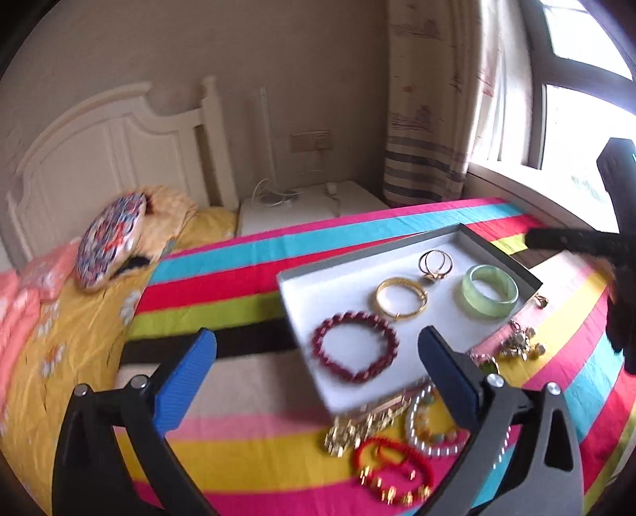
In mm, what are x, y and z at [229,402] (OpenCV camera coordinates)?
(-76, 122, 178)

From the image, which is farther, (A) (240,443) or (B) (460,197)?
(B) (460,197)

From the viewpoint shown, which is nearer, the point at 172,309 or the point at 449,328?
the point at 449,328

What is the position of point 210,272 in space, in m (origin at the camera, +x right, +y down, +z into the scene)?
(-0.158, 0.016, 0.338)

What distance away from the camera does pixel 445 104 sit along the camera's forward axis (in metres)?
0.598

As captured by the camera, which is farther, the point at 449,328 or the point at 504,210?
the point at 504,210

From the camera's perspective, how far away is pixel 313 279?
0.938ft

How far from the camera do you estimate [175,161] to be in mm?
814

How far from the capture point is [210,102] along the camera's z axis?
2.338 feet

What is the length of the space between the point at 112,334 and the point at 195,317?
0.403 m

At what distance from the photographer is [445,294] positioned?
0.258 m

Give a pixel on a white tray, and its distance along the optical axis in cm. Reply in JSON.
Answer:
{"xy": [350, 274], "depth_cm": 30.0}

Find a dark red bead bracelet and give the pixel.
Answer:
[355, 345]

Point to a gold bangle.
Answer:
(402, 299)

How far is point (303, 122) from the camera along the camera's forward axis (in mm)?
906

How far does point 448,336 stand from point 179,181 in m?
1.039

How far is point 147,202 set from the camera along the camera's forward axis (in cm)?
74.0

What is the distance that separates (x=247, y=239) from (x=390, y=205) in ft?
2.056

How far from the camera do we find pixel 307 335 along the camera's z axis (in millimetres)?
230

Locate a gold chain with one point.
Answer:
[366,427]

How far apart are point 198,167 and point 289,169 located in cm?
38.8

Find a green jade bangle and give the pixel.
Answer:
[490, 291]

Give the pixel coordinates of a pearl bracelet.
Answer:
[429,425]
